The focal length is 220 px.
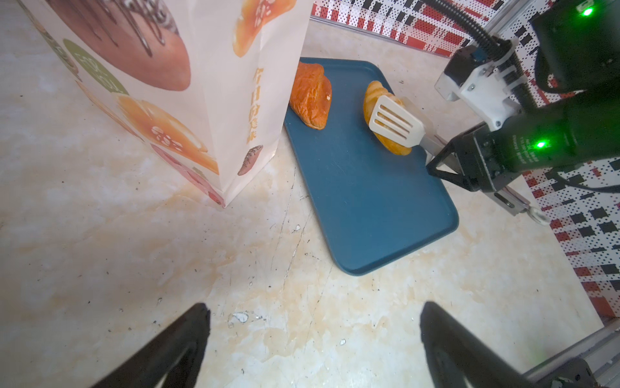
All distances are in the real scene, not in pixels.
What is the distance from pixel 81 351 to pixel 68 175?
16.7 centimetres

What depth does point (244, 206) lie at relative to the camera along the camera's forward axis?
29.0 centimetres

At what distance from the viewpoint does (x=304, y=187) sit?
1.085 feet

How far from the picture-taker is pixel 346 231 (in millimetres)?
322

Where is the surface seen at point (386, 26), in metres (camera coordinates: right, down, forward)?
(0.201, -0.433, 0.617)

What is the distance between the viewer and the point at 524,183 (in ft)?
1.78

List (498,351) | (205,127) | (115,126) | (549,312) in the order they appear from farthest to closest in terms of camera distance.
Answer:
(549,312) > (498,351) > (115,126) > (205,127)

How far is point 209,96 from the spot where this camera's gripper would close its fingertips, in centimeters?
12.2

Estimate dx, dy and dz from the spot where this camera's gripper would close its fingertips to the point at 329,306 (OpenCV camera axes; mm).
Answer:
(19, 86, 183)

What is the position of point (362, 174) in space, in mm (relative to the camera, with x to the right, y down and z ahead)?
(81, -26, 371)

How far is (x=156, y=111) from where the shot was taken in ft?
0.50

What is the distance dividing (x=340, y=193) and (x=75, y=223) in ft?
1.02

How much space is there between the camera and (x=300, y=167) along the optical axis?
33.2 centimetres

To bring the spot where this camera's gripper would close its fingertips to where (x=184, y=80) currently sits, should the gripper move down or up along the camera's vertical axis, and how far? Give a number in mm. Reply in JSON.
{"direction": "up", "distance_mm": 105}

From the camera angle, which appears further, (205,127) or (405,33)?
(405,33)

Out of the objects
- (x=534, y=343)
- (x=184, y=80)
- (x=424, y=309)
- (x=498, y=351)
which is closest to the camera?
(x=424, y=309)

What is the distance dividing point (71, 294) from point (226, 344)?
15.0cm

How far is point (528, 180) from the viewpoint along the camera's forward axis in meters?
0.59

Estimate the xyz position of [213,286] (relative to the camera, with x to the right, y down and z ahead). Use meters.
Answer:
(-0.114, 0.100, 0.244)

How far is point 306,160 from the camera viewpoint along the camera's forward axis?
34.5 cm

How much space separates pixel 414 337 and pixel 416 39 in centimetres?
72.9

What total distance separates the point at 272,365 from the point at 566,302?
57.3cm

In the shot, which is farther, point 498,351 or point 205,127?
point 498,351

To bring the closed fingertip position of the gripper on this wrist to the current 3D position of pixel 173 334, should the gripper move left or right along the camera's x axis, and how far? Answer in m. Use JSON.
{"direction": "left", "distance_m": 0.050}

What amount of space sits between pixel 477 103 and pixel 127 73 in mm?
306

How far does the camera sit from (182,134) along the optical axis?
163 millimetres

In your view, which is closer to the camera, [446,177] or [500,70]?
[500,70]
